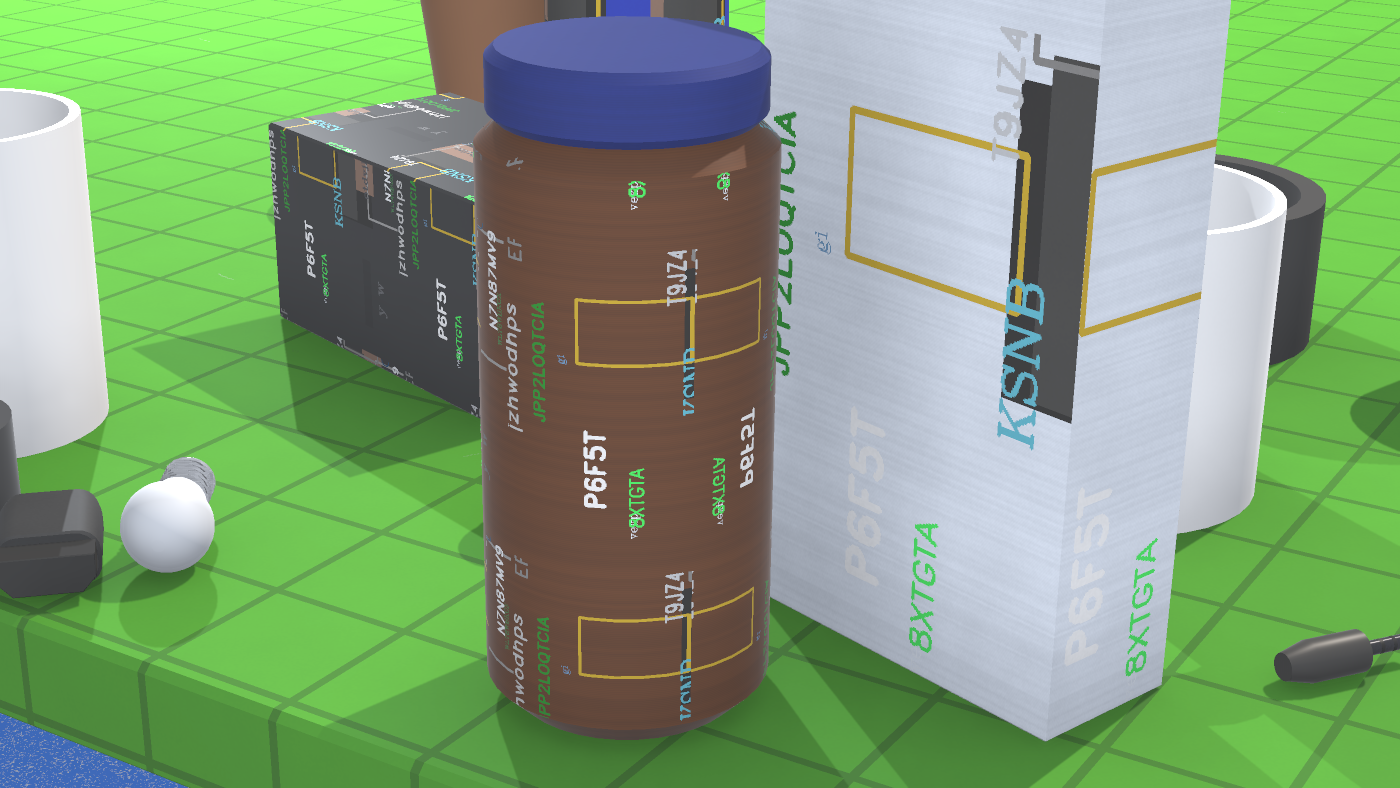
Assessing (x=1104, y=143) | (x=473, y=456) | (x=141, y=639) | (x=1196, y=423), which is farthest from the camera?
(x=473, y=456)

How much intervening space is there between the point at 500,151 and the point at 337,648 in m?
0.139

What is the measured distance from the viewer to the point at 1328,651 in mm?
485

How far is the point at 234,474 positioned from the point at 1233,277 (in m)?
0.274

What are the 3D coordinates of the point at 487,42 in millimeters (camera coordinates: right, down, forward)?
(-80, -132, 807)

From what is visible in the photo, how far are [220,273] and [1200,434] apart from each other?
0.365 m

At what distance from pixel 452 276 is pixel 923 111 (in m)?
0.215

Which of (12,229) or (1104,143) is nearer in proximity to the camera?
(1104,143)

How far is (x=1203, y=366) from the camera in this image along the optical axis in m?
0.548

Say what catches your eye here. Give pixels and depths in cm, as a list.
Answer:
- jar [627, 369]: 42.5 cm

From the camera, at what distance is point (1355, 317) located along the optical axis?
28.64 inches

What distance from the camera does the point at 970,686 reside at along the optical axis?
477 millimetres

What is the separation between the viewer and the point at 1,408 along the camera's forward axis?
0.559 meters

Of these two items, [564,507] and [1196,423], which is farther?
[1196,423]

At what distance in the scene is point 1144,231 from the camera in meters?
0.433

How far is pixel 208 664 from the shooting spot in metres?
0.492

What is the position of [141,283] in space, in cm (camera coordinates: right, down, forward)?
(-19.4, -3.8, 74.6)

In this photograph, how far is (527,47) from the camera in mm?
428
